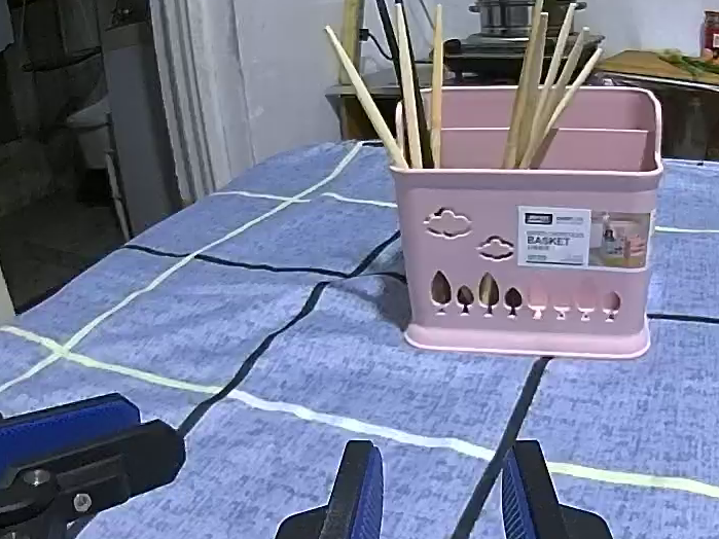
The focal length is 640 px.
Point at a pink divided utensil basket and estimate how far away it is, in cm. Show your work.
Position in the image: (518, 259)
Edges: (399, 222), (651, 222)
Apparent size = 651 - 399 = 252 px
True size ≈ 13.7 cm
Distance = focal length × true size / apparent size = 640 × 13.7 / 252 = 34.8 cm
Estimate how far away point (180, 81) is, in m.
1.273
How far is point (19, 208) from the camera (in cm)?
302.2
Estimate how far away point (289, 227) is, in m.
0.563
